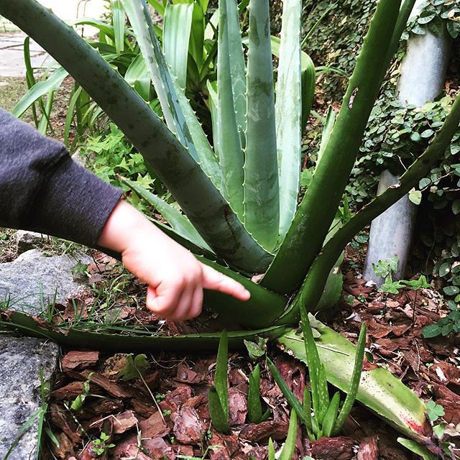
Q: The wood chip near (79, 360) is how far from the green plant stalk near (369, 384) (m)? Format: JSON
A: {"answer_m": 0.311}
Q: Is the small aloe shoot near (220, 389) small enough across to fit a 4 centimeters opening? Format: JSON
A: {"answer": true}
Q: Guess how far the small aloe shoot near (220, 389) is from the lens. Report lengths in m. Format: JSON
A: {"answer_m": 0.627}
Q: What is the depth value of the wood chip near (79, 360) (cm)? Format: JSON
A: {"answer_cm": 72.2}
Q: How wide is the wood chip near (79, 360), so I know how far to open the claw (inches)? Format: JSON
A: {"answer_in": 0.7}
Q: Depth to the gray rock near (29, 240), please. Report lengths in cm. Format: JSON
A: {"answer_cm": 108.4}
